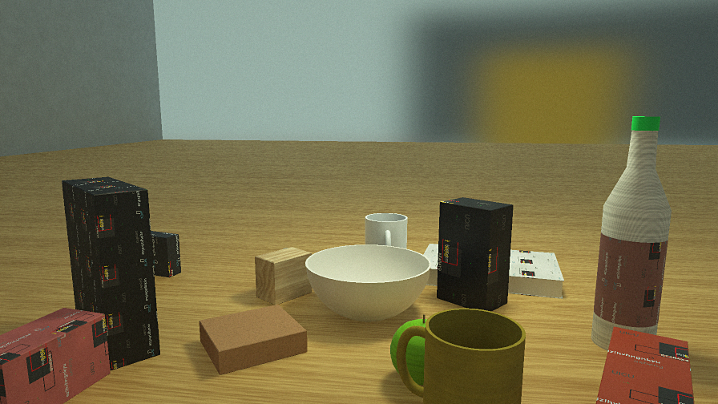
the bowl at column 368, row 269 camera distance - 83.9 cm
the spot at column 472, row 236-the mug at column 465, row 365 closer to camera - The mug at column 465, row 365
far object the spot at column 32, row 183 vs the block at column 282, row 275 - The spot at column 32, row 183
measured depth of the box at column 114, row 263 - 57.2 cm
